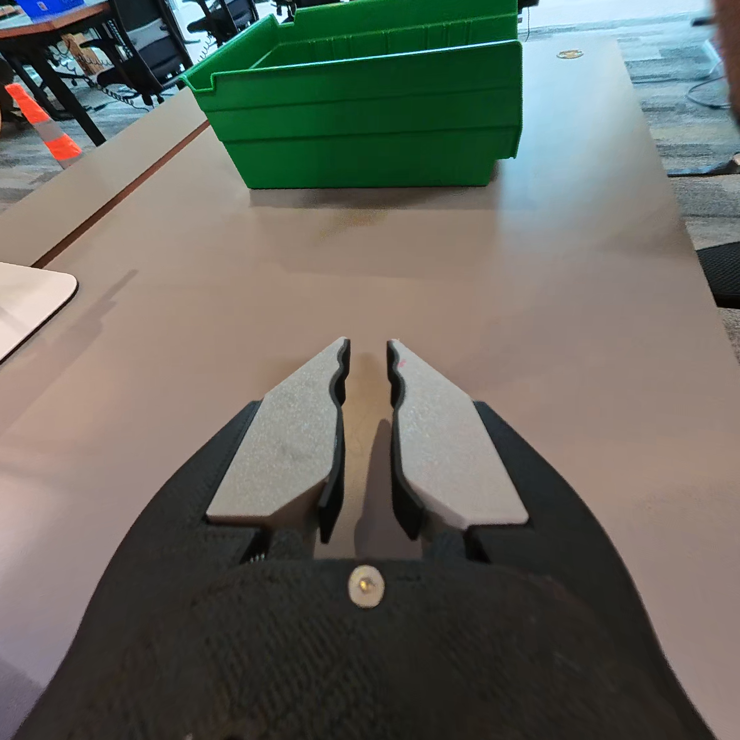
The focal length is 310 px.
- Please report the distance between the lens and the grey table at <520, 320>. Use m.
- 0.21 metres
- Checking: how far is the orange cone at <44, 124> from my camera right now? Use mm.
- 1237 millimetres
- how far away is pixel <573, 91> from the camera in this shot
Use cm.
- 39 centimetres
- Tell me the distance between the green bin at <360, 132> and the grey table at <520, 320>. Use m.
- 0.22 metres
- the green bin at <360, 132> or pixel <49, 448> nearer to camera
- pixel <49, 448>
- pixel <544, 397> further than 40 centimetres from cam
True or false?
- false
